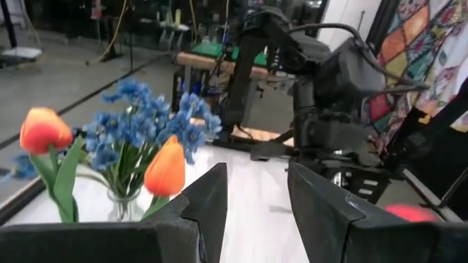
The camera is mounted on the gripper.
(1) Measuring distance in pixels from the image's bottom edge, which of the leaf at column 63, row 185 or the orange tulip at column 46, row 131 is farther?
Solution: the orange tulip
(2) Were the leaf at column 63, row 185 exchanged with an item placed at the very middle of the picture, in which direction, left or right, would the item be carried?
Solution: left
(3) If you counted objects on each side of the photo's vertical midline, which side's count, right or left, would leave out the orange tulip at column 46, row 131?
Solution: right
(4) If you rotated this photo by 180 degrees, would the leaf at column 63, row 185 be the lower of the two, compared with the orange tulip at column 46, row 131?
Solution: no
